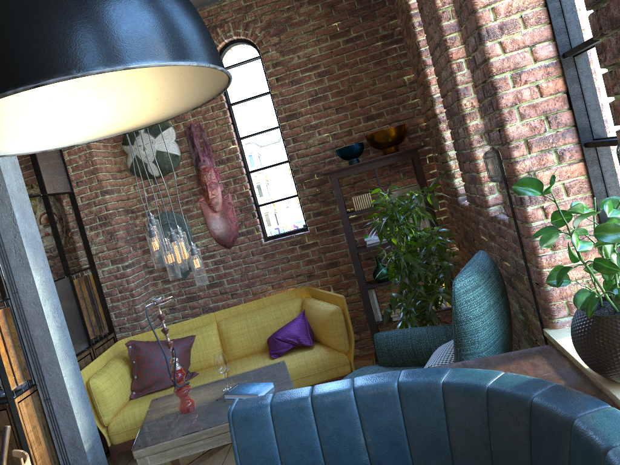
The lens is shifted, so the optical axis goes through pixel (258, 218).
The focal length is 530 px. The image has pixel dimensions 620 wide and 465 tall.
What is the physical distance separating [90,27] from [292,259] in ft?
13.2

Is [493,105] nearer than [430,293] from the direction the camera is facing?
Yes

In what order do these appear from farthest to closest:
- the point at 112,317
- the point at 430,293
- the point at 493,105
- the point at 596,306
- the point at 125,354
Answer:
1. the point at 112,317
2. the point at 125,354
3. the point at 430,293
4. the point at 493,105
5. the point at 596,306

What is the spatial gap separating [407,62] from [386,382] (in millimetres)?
3029

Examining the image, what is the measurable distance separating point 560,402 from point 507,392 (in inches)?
7.2

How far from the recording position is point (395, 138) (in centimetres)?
404

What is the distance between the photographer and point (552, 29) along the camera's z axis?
1.99 metres

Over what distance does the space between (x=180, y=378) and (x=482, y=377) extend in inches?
72.2

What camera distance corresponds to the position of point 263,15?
14.7 ft

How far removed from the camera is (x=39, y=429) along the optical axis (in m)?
3.47

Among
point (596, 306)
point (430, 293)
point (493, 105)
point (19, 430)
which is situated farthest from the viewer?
point (430, 293)

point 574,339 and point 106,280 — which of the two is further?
point 106,280

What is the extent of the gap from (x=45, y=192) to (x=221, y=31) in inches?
78.2

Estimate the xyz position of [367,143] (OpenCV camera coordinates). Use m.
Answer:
(0.89, -0.63, 4.43)

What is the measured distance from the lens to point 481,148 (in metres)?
2.76

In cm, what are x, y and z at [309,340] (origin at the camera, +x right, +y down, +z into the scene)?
(39, 94, 411)

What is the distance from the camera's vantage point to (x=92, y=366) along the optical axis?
3.98 meters

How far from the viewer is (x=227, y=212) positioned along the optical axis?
4.66 meters

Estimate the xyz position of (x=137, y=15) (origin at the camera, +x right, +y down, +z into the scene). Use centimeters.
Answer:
(-17, -29, 76)

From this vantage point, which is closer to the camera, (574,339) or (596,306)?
(596,306)

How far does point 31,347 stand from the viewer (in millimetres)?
3491

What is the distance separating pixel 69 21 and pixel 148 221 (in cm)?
246

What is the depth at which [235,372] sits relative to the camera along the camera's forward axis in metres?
4.03
